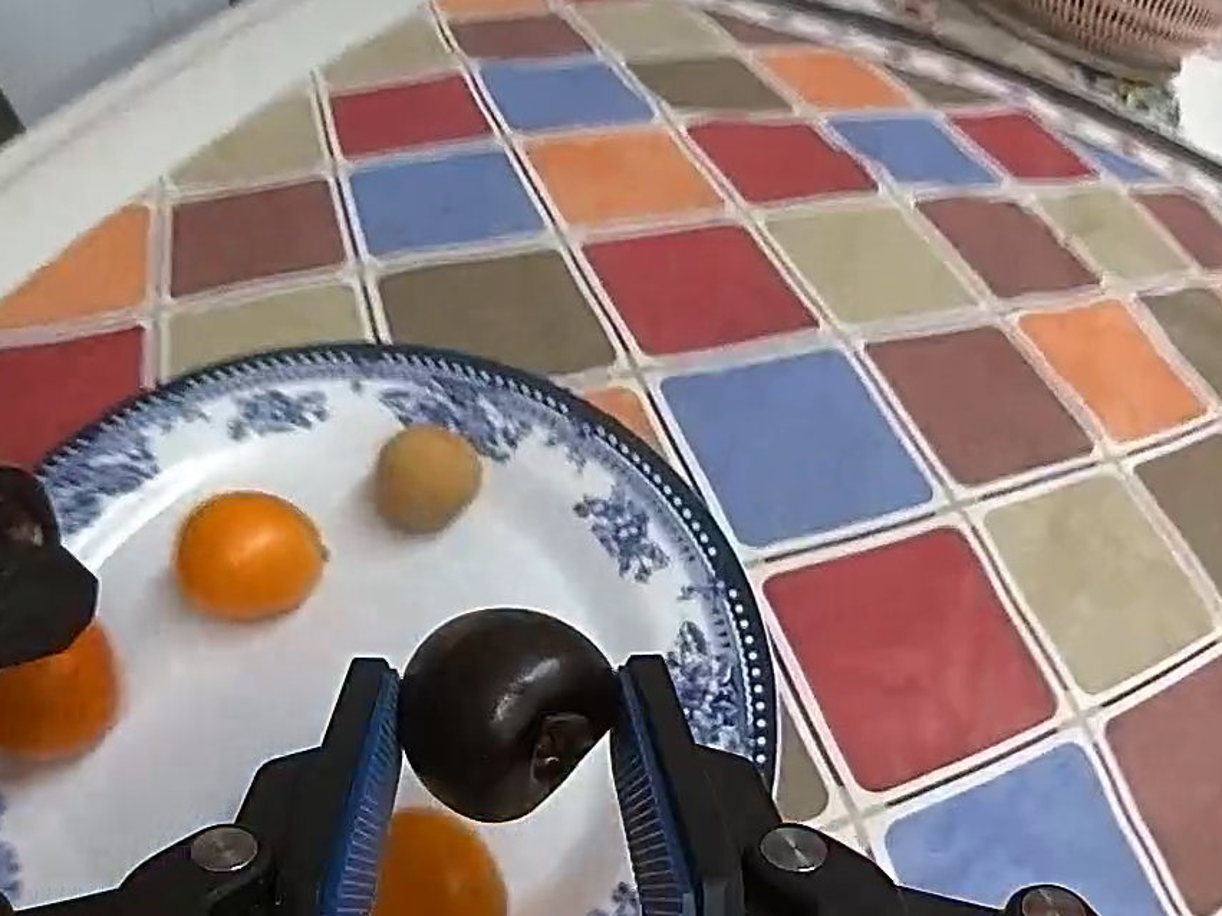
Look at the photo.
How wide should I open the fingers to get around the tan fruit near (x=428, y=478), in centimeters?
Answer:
3.0
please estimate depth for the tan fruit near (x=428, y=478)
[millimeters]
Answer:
225
